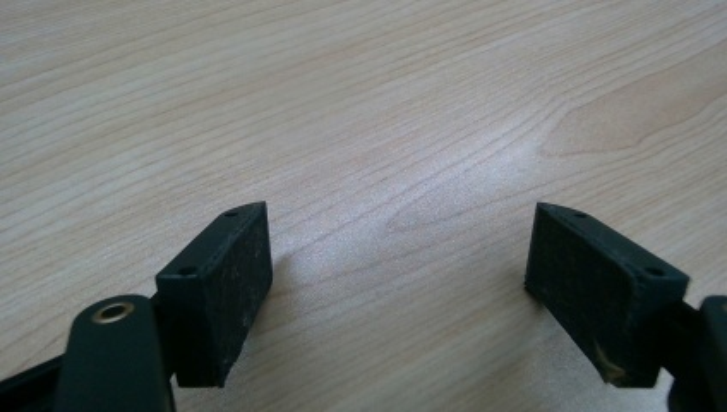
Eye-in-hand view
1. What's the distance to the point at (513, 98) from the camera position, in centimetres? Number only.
13.9
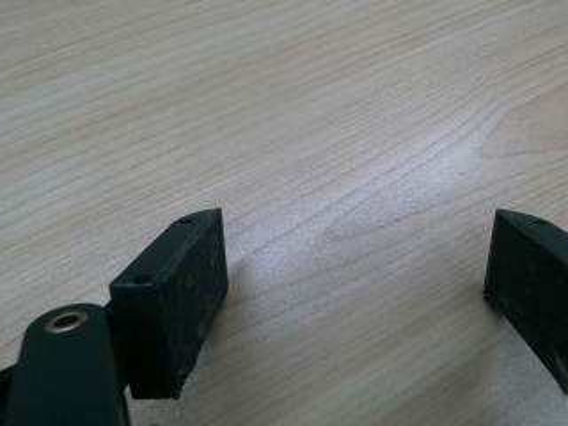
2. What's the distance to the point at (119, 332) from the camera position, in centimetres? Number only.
6.5
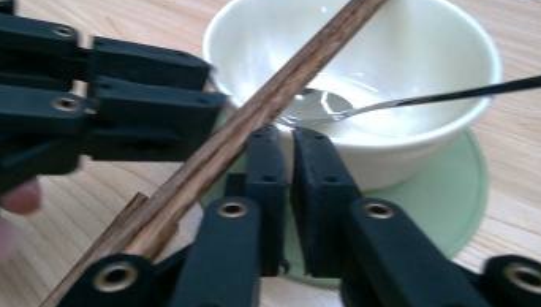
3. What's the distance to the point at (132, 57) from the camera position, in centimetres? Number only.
10.7
